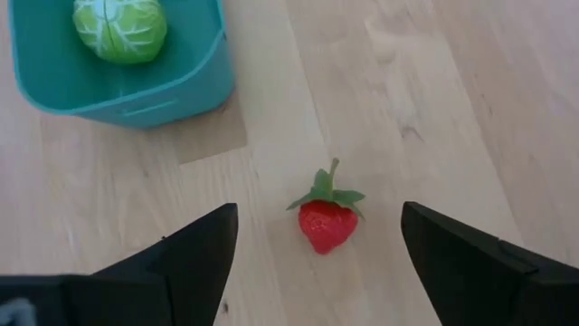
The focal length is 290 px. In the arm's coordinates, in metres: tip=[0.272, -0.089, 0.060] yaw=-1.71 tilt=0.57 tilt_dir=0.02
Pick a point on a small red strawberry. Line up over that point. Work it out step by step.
Small red strawberry: pixel (330, 213)
Where the gripper would land: (319, 215)
Error right in the picture: about 0.005 m
Error up in the picture: about 0.001 m
Picture right, in the arm's axes = (cos(yaw), sin(yaw)) = (cos(-1.71), sin(-1.71)) = (-0.139, -0.990)
Picture up, in the arm's axes = (-sin(yaw), cos(yaw)) = (0.990, -0.139)
Move = error right * picture right + error up * picture up = 0.005 * (-0.139, -0.990) + 0.001 * (0.990, -0.139) = (0.000, -0.005) m
Target = tip + move = (0.272, -0.089) + (0.000, -0.005) = (0.272, -0.094) m
Length of the move = sqrt(0.000^2 + (-0.005)^2) = 0.005 m
Lined up to begin with (within 0.02 m)? 0.005 < 0.02, so yes
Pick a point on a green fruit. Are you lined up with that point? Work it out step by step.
Green fruit: pixel (121, 25)
Where the gripper would land: (319, 215)
Error right in the picture: about -0.108 m
Error up in the picture: about 0.102 m
Picture right, in the arm's axes = (cos(yaw), sin(yaw)) = (cos(-1.71), sin(-1.71)) = (-0.139, -0.990)
Picture up, in the arm's axes = (-sin(yaw), cos(yaw)) = (0.990, -0.139)
Move = error right * picture right + error up * picture up = -0.108 * (-0.139, -0.990) + 0.102 * (0.990, -0.139) = (0.116, 0.093) m
Target = tip + move = (0.272, -0.089) + (0.116, 0.093) = (0.388, 0.004) m
Length of the move = sqrt(0.116^2 + 0.093^2) = 0.149 m
Lined up (within 0.02 m)? 0.149 >= 0.02, so no
